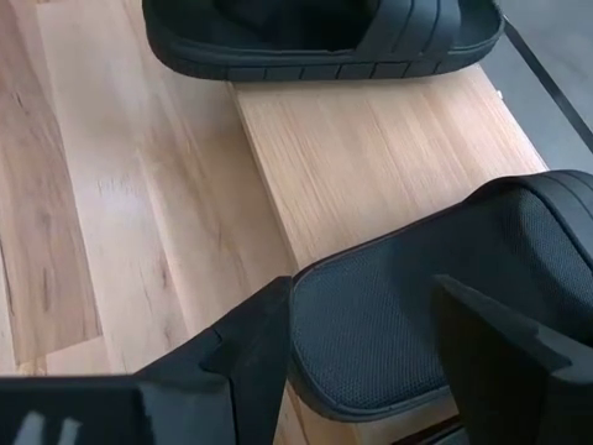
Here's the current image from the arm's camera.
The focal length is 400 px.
how far between the spot at pixel (225, 338) and the spot at pixel (176, 166)
(a) 504 mm (b) 238 mm
b

Is the spot at pixel (152, 299) in front of the spot at pixel (571, 105), as seen from the camera?
(a) Yes (b) No
a

Estimate the distance from the camera to the spot at pixel (197, 68).
(a) 64 mm (b) 33 mm (c) 241 mm (d) 124 mm
c

Compare the spot at pixel (337, 375) with the spot at pixel (176, 166): which one is closer to the camera?
(a) the spot at pixel (337, 375) (b) the spot at pixel (176, 166)
a

Say the depth of the spot at pixel (361, 89).
(a) 603 mm (b) 282 mm
b

what is distance of the spot at pixel (225, 338) to the camera
(a) 450 mm (b) 243 mm (c) 71 mm (d) 131 mm
c

